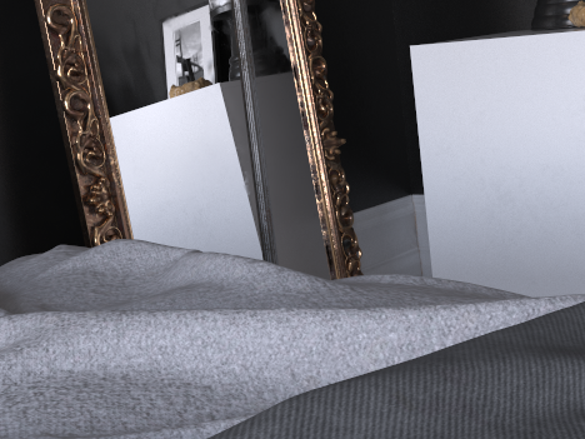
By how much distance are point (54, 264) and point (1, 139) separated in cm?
134

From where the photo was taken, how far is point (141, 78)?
291cm

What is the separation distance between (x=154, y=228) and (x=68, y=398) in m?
2.03

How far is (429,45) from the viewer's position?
3.06 meters

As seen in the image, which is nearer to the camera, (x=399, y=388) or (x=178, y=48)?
(x=399, y=388)

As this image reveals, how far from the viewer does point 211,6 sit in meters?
3.11

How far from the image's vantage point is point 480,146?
9.91 feet

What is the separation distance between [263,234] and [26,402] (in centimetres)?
162

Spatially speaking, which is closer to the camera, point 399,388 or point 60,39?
point 399,388

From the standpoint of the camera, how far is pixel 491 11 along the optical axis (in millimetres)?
3655

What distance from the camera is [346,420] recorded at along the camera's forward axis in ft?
2.12

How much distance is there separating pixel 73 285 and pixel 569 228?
1.80 m

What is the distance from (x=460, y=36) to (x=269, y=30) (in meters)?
0.81

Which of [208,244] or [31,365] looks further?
[208,244]

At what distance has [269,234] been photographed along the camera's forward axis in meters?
2.50

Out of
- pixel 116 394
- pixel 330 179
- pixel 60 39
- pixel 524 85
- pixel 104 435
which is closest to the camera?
pixel 104 435

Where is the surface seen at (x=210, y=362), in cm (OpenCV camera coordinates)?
(-7, 12, 95)

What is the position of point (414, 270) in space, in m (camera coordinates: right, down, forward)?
(0.44, 0.19, 3.99)

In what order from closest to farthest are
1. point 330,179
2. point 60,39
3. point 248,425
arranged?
point 248,425 → point 60,39 → point 330,179

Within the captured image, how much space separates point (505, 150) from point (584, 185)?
246 millimetres

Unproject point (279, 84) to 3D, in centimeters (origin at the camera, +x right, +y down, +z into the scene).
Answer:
(-4, -40, 329)

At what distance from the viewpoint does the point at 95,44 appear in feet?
9.22

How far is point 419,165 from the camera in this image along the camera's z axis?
398 centimetres
